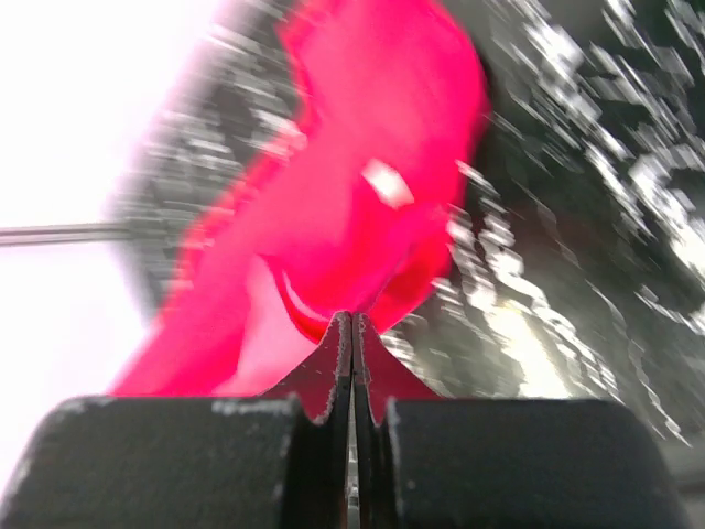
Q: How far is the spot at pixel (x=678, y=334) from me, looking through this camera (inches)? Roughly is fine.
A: Roughly 14 in.
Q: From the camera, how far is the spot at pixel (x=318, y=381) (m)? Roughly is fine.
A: Approximately 0.09 m.
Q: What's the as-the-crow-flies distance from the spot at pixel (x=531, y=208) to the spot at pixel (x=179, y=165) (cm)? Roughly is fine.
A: They're about 60 cm apart.
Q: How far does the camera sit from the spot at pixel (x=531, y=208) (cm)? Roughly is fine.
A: I'd say 41 cm.
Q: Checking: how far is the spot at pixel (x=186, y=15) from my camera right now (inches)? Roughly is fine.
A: Its depth is about 23 in.
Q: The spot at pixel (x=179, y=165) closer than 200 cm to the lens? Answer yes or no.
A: Yes.
